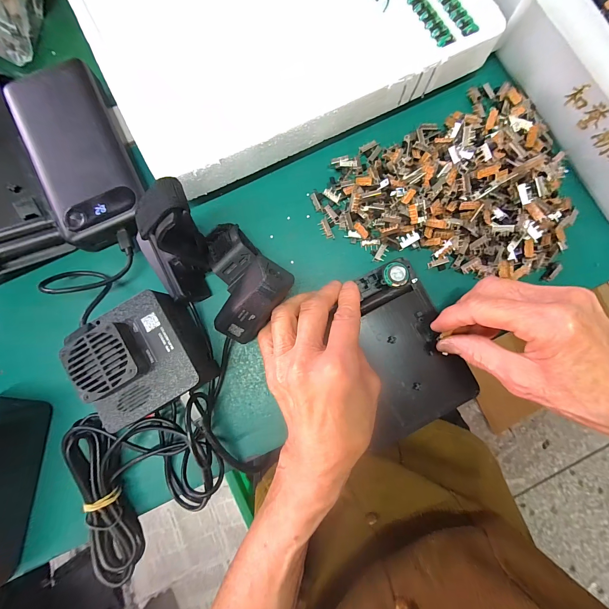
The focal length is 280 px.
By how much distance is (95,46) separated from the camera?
23.3cm

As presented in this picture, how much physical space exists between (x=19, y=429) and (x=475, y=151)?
0.410 m

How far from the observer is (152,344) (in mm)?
192

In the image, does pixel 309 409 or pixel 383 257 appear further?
pixel 383 257

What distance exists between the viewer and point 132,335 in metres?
0.190

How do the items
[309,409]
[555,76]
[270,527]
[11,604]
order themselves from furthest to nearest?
[11,604], [555,76], [270,527], [309,409]

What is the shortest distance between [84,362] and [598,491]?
1.504 m

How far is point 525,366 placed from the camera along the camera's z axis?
0.175 m

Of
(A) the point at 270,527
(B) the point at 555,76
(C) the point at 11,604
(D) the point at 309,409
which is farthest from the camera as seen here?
(C) the point at 11,604

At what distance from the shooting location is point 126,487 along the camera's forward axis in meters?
0.221

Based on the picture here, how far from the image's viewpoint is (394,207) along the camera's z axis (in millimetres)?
242

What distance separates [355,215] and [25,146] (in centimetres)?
27.9

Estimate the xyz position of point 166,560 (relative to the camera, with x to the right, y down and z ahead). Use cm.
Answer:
(-34.1, 63.3, 70.2)

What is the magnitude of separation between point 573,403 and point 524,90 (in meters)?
0.288

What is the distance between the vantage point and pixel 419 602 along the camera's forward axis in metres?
0.206

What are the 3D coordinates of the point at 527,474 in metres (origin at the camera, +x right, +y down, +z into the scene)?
(0.751, 0.573, 0.955)

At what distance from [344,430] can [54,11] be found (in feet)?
1.541

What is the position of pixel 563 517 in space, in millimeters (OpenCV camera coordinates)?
(863, 711, 947)

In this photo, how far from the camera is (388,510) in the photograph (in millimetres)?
292

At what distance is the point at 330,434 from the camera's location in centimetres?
18.3

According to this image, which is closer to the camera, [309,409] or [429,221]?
[309,409]

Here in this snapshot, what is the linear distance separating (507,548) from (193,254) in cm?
34.2

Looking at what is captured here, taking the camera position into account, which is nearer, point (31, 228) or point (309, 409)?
point (309, 409)
